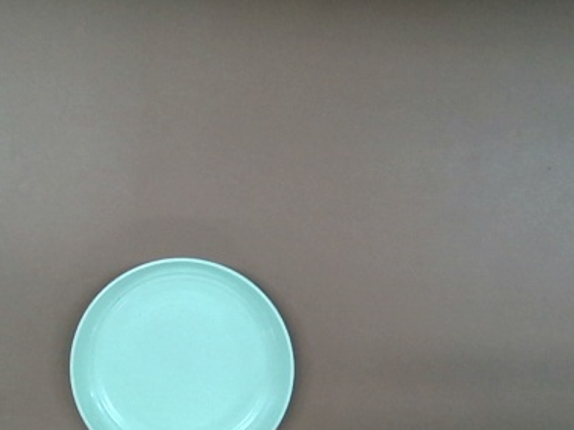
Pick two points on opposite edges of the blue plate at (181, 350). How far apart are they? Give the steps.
True span ≈ 19.9 cm
Edges: (70, 368), (293, 368)
Span in pixels = 293 - 70 = 223 px
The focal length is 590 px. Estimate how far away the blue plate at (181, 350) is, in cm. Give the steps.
Distance from the camera = focal length * true span / span in pixels = 590 * 19.9 / 223 = 52.7 cm
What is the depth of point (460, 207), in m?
0.54
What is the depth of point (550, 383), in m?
0.55
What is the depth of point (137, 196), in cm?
53.8
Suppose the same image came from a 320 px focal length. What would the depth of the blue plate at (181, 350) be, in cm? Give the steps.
Distance from the camera = focal length * true span / span in pixels = 320 * 19.9 / 223 = 28.6 cm
